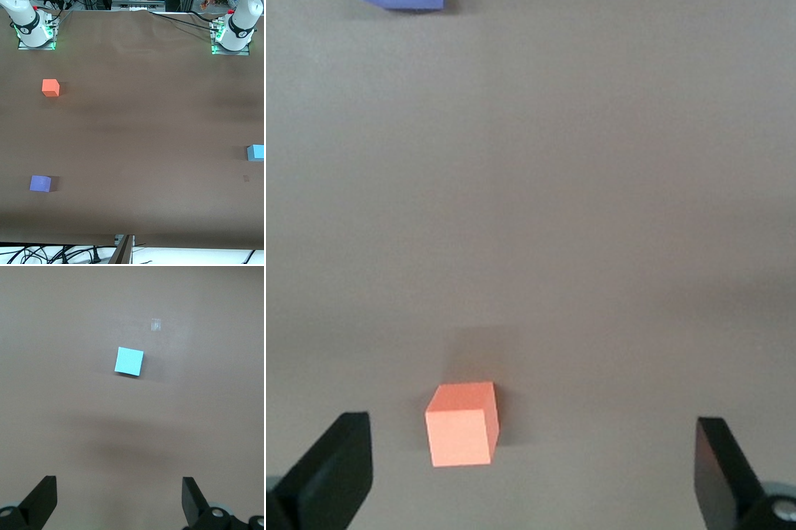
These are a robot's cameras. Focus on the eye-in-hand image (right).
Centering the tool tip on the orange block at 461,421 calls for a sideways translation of 0.102 metres left.
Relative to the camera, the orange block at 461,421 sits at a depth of 0.560 metres.
